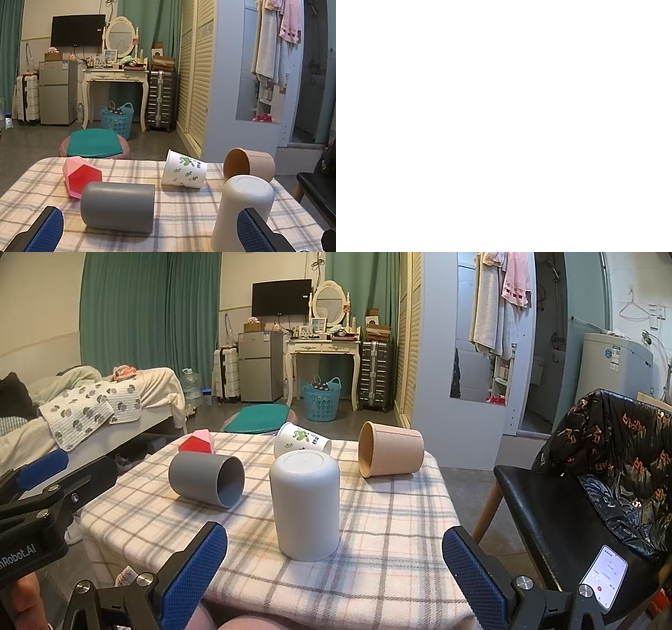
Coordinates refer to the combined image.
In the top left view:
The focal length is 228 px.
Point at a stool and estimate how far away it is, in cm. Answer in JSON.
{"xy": [93, 144], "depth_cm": 78.4}
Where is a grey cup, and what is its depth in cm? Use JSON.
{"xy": [117, 207], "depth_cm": 29.0}
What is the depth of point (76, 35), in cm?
260.2
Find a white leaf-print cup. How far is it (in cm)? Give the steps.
Pixel: (184, 173)
Opposite edges: (164, 166), (206, 175)
Size in pixels = √((206 − 164)² + (175 − 166)²) = 43 px
Physical size ≈ 8.2 cm
Depth = focal length × physical size ÷ size in pixels = 228 × 8.2 ÷ 43 = 43.5 cm
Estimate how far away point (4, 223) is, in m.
0.296
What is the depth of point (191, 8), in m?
2.023
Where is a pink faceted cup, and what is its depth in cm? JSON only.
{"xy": [80, 177], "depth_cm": 37.2}
